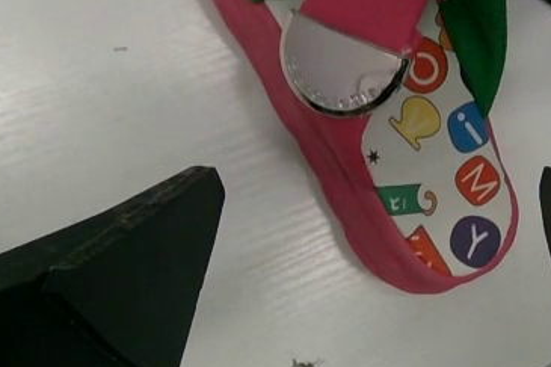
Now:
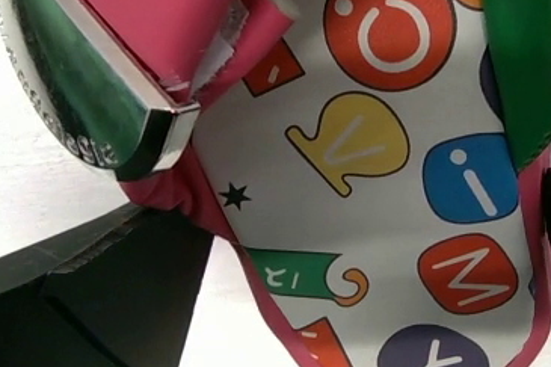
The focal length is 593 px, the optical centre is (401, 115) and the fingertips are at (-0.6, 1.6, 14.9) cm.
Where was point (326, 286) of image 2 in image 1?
[418, 204]
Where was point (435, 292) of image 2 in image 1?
[466, 195]
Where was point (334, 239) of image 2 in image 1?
[417, 175]
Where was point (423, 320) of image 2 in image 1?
[465, 214]
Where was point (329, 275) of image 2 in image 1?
[418, 197]
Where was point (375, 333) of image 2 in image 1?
[445, 229]
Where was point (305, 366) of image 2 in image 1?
[414, 264]
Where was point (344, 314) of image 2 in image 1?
[429, 221]
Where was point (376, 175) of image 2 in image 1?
[429, 135]
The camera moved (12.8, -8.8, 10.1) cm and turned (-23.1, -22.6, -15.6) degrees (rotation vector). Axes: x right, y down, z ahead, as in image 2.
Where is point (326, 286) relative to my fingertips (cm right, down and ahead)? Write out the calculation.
Match in image 1: (418, 204)
Lens distortion: small
Without the rotation = (418, 204) rotated by (23.1, 22.6, 15.6) degrees = (678, -5)
Shift in x = 678 − 326 = 352 px
Pixels from centre = 678 − 401 = 277 px
Depth = (focal length × move right − pixels from centre × move ahead) / shift = (593 × 12.8 − 277 × 10.1) / 352 = (7590.4 − 2797.7) / 352 = 4792.7 / 352 = 13.6 cm
Right of the camera = (x − centre x) × depth / focal length = (326 − 401) × 13.6 / 593 = -1.7 cm
Down from the camera = (y − centre y) × depth / focal length = (286 − 115) × 13.6 / 593 = 3.9 cm
From the fingertips = (right, down, depth) − fingertips = (-1.7, 3.9, 13.6) − (-0.6, 1.6, 14.9) = (-1.1, 2.3, -1.3) cm
Would the fingertips close on that exact spot? maybe
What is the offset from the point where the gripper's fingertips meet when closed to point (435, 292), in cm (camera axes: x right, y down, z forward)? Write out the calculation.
Match in image 1: (466, 195)
Lens distortion: small
Without the rotation = (466, 195) rotated by (23.1, 22.6, 15.6) degrees = (739, -1)
Shift in x = 739 − 435 = 304 px
Pixels from centre = 739 − 401 = 338 px
Depth = (focal length × move right − pixels from centre × move ahead) / shift = (593 × 12.8 − 338 × 10.1) / 304 = (7590.4 − 3413.8) / 304 = 4176.6 / 304 = 13.7 cm
Right of the camera = (x − centre x) × depth / focal length = (435 − 401) × 13.7 / 593 = 0.8 cm
Down from the camera = (y − centre y) × depth / focal length = (292 − 115) × 13.7 / 593 = 4.1 cm
From the fingertips = (right, down, depth) − fingertips = (0.8, 4.1, 13.7) − (-0.6, 1.6, 14.9) = (1.4, 2.5, -1.2) cm
Would the fingertips close on that exact spot? maybe
